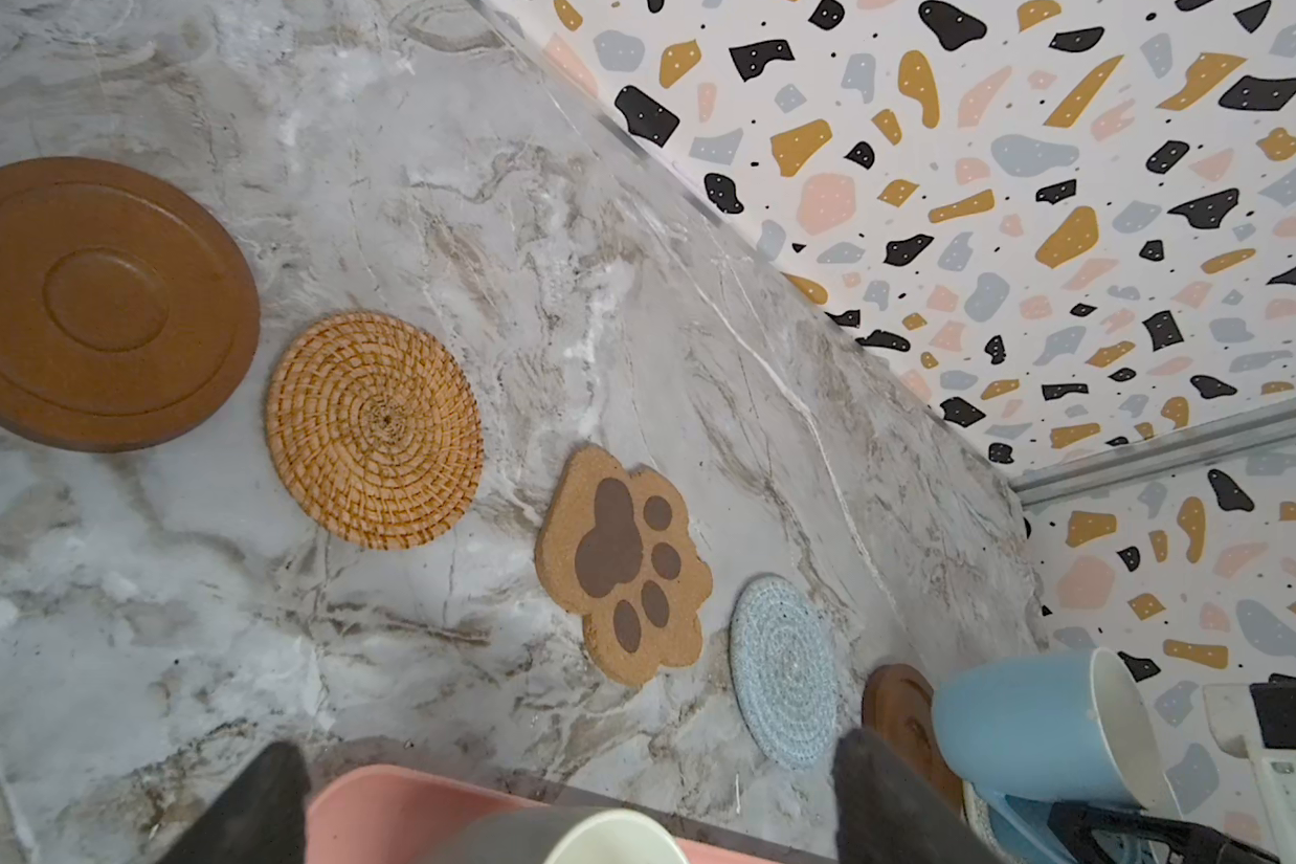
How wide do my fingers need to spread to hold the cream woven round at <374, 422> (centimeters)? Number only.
10
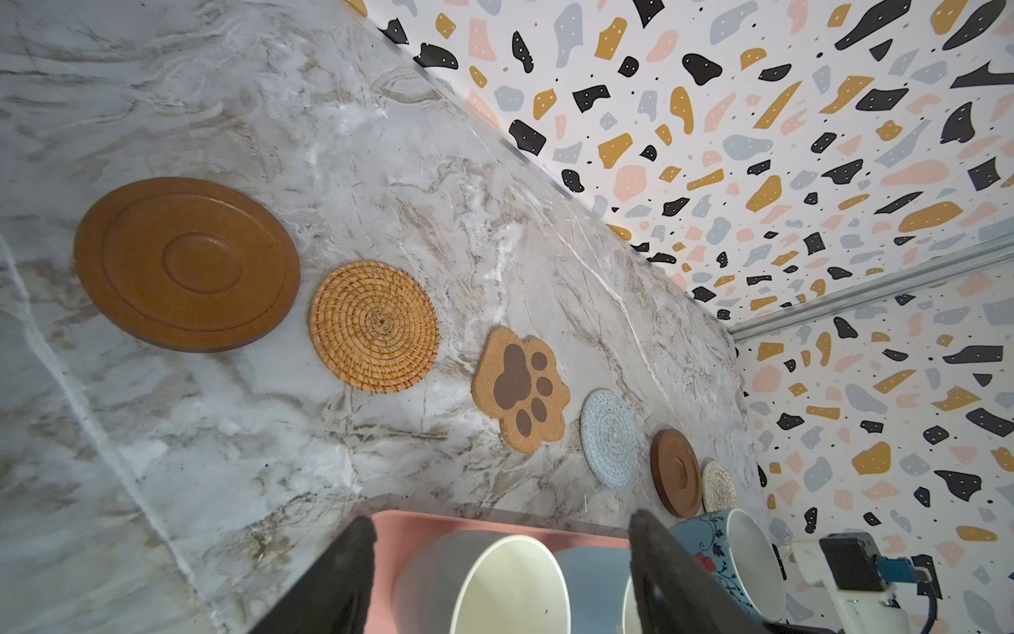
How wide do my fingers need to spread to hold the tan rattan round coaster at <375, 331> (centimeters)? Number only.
10
